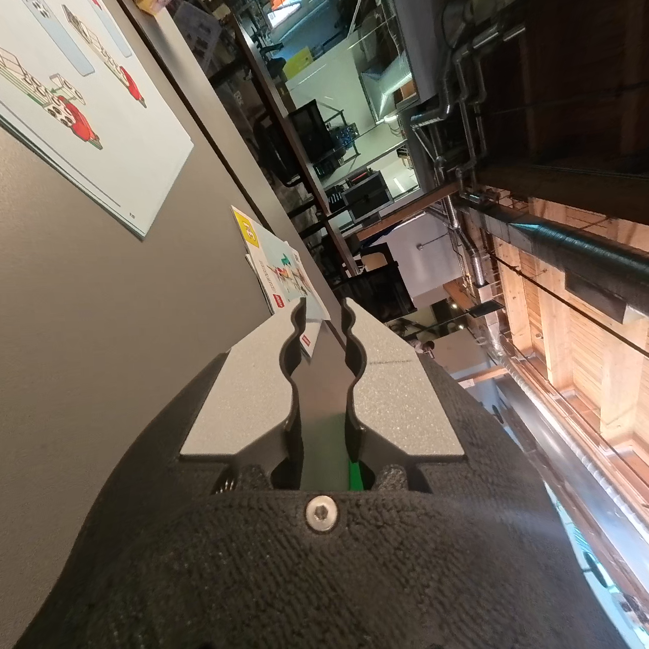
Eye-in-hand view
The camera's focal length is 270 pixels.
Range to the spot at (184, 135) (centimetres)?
24.9
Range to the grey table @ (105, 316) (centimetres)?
11.4
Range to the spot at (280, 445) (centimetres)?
7.1
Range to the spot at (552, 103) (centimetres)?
276.2
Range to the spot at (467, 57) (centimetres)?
347.0
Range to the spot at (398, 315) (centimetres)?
211.4
